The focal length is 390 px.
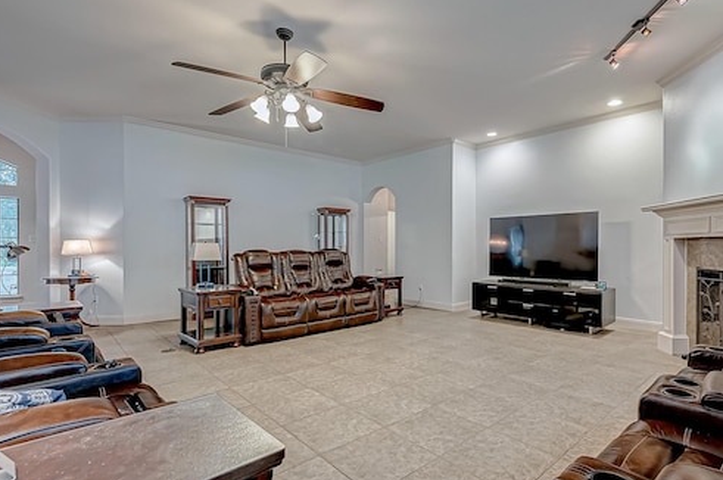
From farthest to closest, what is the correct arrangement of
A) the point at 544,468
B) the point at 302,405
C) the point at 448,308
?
the point at 448,308
the point at 302,405
the point at 544,468

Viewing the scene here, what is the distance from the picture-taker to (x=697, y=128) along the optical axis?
11.7 feet

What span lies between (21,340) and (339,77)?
3481 mm

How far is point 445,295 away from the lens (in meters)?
6.84

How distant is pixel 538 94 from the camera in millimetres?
4604

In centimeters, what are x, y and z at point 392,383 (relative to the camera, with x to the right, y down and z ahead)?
(28, 124, 334)

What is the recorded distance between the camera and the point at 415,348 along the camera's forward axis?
445 centimetres

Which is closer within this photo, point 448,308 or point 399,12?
point 399,12

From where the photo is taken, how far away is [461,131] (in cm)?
627

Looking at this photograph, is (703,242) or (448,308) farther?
(448,308)

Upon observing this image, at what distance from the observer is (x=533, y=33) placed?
10.7 feet

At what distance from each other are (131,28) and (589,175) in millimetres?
5601

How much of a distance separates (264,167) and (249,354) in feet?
13.0

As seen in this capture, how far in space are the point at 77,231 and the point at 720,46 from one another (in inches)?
318

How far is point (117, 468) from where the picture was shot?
37.6 inches

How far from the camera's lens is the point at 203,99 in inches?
207

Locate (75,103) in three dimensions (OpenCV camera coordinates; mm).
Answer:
(-3657, -1763, 5604)

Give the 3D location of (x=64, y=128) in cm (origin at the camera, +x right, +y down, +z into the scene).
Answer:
(-421, -159, 620)

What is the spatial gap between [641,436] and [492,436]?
3.44ft

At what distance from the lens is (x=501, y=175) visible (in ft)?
21.7

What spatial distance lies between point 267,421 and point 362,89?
11.9 feet

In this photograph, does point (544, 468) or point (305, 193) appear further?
point (305, 193)

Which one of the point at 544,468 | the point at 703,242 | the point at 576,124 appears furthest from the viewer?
the point at 576,124
